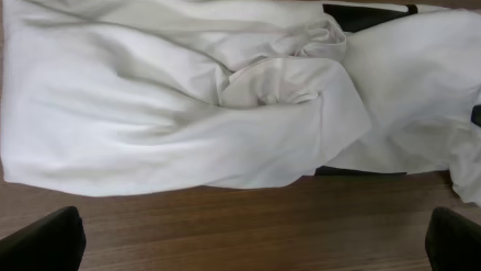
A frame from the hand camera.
**Question:** how far left or right do the fingers have to go to be in line with the white cloth @ [175, 91]
**Answer:** Maybe 2.2 inches to the left.

**Question:** What's the camera depth reading for the white cloth @ [175, 91]?
**Answer:** 9.6 inches, roughly.

